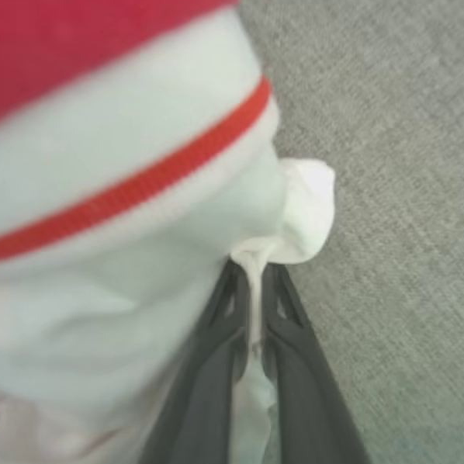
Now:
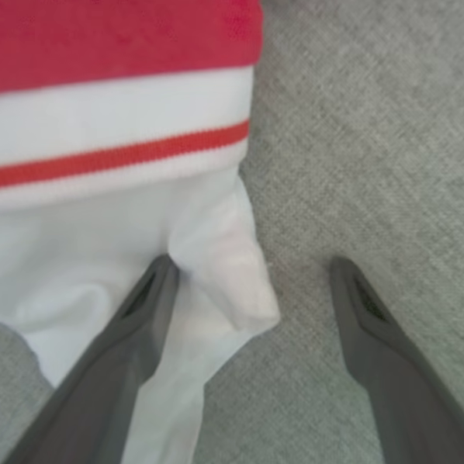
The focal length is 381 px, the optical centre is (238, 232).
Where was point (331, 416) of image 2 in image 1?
out of view
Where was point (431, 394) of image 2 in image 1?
on the gripper
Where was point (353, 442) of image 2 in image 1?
out of view
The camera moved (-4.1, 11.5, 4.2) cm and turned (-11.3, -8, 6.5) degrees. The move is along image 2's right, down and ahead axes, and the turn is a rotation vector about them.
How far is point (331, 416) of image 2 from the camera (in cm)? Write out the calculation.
Match in image 1: out of view, so can't triangulate
Depth ≈ 9.8 cm
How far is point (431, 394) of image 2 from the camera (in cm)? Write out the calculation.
Match in image 1: it moves with the camera, so can't triangulate
Depth ≈ 6.7 cm
